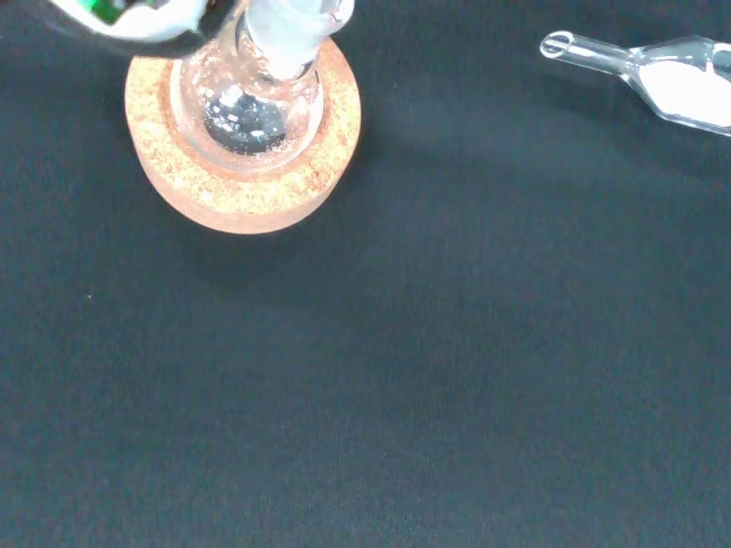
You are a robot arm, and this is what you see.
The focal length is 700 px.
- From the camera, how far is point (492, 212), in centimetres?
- 28.3 centimetres
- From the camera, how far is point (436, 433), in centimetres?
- 26.2 centimetres
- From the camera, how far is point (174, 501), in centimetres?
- 23.8 centimetres
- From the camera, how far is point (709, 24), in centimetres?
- 32.4 centimetres
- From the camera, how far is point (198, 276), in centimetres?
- 25.3 centimetres
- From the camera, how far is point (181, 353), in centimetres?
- 24.7 centimetres
